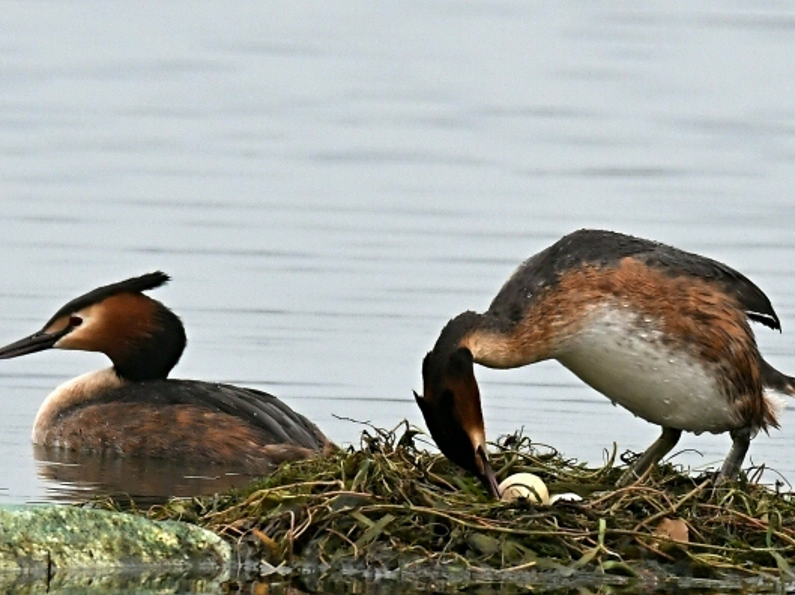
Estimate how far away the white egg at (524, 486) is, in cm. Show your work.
Opposite edges: (498, 488), (548, 492)
Actual size ≈ 17.0 cm
Size in pixels = √((548 - 498)² + (492 - 488)²) = 50 px
Focal length ≈ 5960 px
Distance = focal length · actual size / size in pixels = 5960 · 17.0 / 50 = 2026.4 cm
